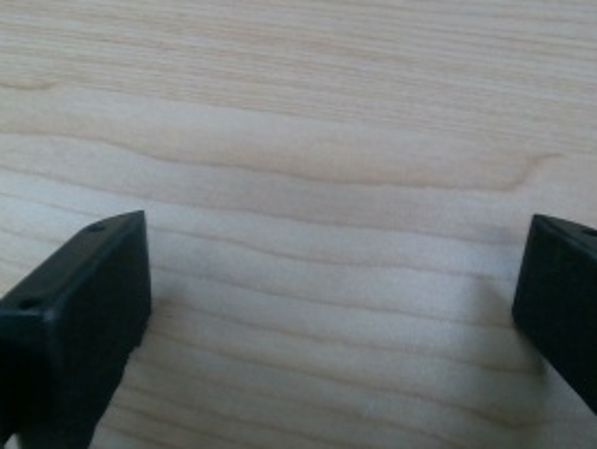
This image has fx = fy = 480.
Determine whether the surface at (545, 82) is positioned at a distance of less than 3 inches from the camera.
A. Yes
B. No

B

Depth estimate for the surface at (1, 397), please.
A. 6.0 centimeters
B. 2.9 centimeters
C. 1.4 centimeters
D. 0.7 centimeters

A

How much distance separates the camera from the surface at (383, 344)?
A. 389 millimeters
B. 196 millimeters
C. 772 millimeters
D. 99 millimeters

D

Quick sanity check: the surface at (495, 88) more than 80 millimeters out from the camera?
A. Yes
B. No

A

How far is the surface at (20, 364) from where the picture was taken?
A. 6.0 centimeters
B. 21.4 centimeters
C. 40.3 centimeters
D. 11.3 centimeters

A

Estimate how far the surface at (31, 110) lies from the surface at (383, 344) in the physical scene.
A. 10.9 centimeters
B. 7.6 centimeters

A

